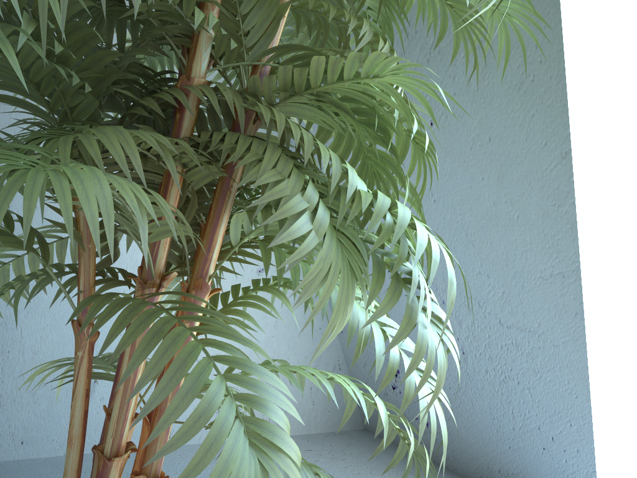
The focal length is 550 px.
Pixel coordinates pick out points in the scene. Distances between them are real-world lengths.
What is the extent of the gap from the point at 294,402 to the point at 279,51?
6.35 ft

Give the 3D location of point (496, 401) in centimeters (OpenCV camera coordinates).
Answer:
(64, 59, 199)

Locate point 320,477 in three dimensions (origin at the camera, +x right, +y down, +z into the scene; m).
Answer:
(0.00, 0.31, 0.71)

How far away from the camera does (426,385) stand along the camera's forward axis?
65 cm

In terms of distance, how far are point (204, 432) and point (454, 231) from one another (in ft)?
3.90

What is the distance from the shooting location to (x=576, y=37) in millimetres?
1333

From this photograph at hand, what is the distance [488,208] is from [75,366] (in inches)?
50.0

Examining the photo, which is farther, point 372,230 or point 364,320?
point 372,230

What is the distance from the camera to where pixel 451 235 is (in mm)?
1785

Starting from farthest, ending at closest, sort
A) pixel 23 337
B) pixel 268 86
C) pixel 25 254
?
pixel 23 337 > pixel 25 254 > pixel 268 86

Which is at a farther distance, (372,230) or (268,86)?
(372,230)

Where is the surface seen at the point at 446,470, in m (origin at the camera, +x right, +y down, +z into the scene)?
(0.55, 1.00, 2.38)

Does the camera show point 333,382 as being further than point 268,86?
Yes

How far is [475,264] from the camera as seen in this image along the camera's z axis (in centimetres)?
177

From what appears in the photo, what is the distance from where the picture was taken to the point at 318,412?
250 centimetres

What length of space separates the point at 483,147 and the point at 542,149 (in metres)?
0.17

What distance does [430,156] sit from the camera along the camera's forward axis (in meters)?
0.75

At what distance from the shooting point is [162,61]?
3.25 feet

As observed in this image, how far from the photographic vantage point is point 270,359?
0.60 m

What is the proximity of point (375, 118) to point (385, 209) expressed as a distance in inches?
9.5

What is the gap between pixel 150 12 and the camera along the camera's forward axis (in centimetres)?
63

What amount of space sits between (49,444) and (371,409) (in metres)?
1.26

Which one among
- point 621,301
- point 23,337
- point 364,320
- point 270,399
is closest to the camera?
point 270,399
